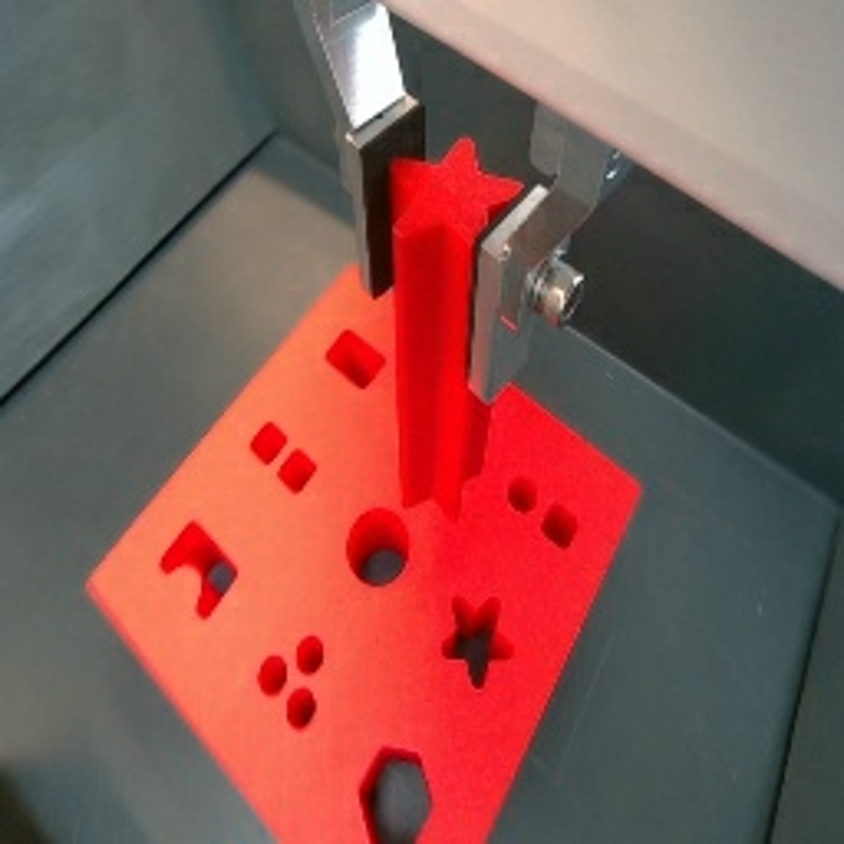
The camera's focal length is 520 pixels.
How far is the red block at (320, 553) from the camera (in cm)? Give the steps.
Physical size ≈ 23.0 cm
Edge pixels: (191, 453), (535, 720)
Size in the image = √((535 - 191)² + (720 - 453)²) = 435 px
Distance = focal length × physical size / size in the image = 520 × 23.0 / 435 = 27.5 cm
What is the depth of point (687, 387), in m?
0.38
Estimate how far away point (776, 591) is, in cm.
33.0
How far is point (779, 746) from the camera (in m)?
0.30
